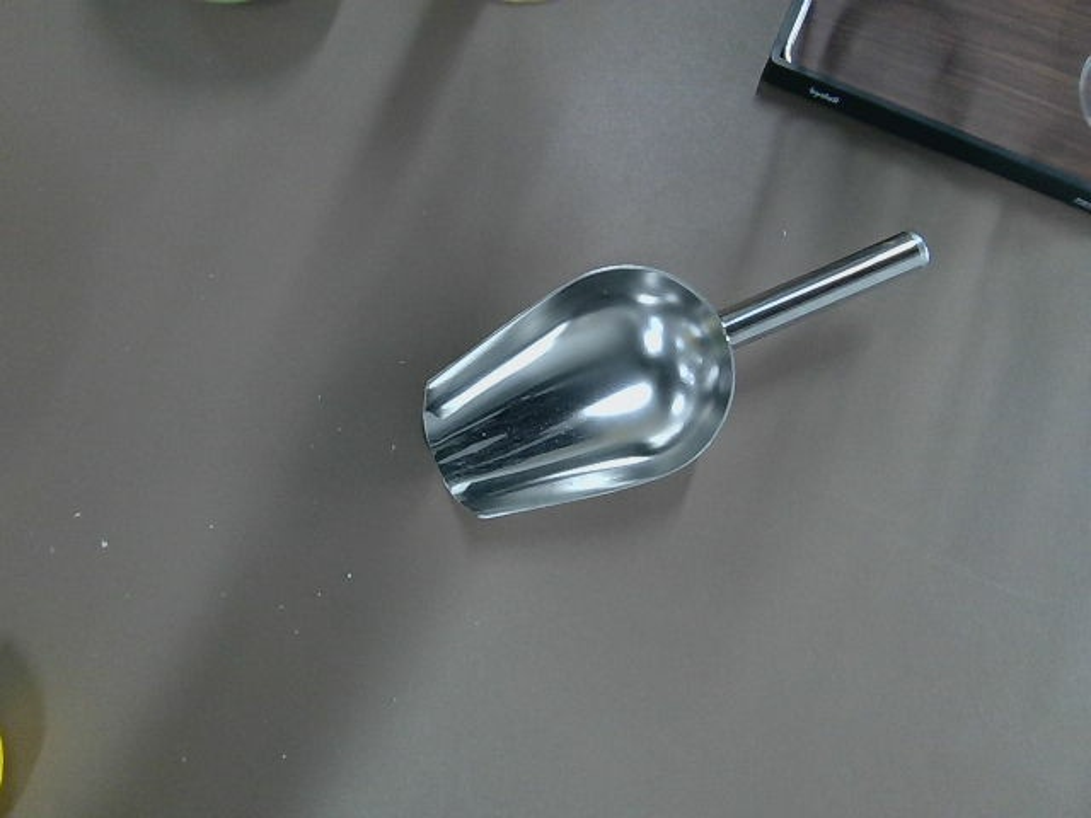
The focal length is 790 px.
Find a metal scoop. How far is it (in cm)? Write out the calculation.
Location: (600, 391)
Endpoints: (631, 266), (720, 427)
Apparent size = √((720 − 631)² + (427 − 266)²) = 184 px
Physical size ≈ 8.2 cm
Depth = focal length × physical size ÷ apparent size = 790 × 8.2 ÷ 184 = 35.2 cm
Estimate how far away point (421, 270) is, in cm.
39.6
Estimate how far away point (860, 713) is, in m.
0.371
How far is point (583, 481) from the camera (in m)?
0.360
